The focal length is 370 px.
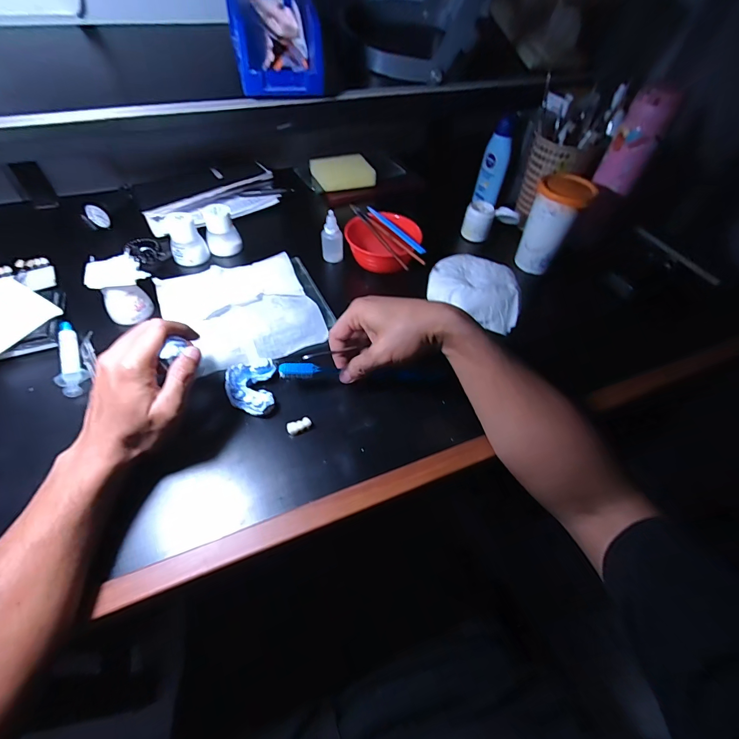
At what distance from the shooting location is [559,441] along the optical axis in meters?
0.332

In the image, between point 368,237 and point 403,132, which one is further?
point 403,132

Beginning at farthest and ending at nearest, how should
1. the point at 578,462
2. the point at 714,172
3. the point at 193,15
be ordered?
the point at 714,172
the point at 193,15
the point at 578,462

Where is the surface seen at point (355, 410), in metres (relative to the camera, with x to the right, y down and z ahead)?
(-0.016, 0.046, 0.418)

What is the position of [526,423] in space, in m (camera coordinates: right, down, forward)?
(0.145, 0.050, 0.342)

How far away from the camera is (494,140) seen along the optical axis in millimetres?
615

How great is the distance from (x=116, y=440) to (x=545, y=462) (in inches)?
14.92

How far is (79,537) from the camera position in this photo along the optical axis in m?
0.280

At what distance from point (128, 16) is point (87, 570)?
69.8cm

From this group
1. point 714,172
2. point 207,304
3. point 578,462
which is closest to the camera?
point 578,462

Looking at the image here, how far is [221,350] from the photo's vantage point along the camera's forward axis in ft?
1.458

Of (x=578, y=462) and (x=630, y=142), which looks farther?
(x=630, y=142)

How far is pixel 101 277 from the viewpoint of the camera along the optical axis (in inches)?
16.99

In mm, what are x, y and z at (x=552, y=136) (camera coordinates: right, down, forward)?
(289, -368, 586)

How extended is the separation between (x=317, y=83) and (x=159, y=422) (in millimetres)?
458

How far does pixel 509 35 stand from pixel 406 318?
648 millimetres

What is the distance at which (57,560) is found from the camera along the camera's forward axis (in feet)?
0.869

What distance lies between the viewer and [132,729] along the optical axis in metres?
0.826

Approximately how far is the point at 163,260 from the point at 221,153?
0.949 ft

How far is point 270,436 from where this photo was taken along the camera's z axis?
1.285ft

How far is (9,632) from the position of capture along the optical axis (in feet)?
0.774

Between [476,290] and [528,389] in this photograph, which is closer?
[528,389]

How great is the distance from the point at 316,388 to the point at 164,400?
15.9 centimetres
